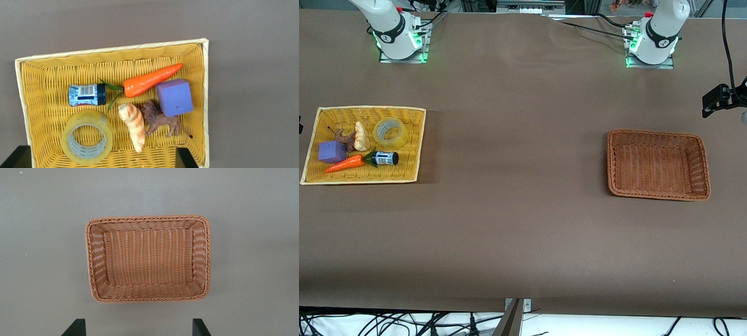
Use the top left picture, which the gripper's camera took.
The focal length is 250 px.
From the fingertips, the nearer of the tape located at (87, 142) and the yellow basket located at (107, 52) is the yellow basket.
